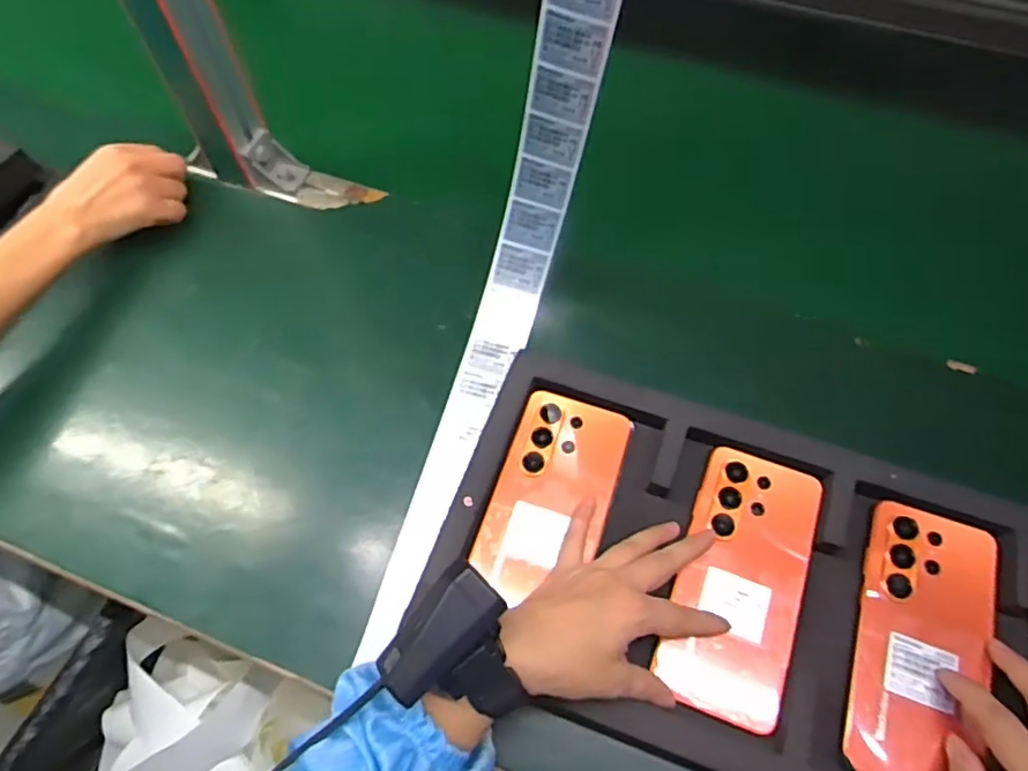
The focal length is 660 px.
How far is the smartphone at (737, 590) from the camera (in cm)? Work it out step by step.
Edges: (775, 462), (709, 714)
Physical span parallel to the image plane ≈ 17.0 cm
Span in pixels = √((775 − 709)² + (714 − 462)²) = 260 px
Distance from the camera = focal length × physical span ÷ span in pixels = 660 × 17.0 ÷ 260 = 43.2 cm
